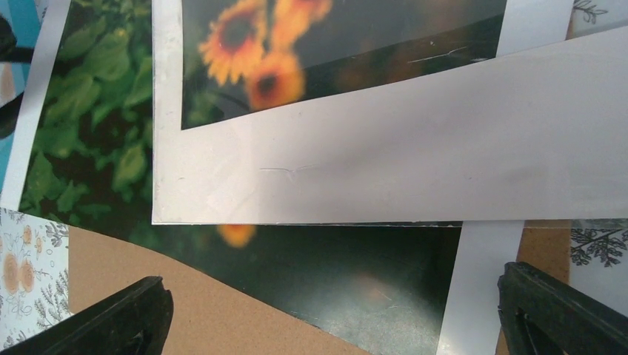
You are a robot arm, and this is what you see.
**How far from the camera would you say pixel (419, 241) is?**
4.3 inches

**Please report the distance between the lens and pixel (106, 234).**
8.1 inches

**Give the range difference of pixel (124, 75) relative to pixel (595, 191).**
4.4 inches

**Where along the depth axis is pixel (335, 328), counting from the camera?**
5.0 inches

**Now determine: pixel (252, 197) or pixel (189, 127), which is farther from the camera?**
Pixel (189, 127)

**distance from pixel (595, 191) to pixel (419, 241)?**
2.0 inches

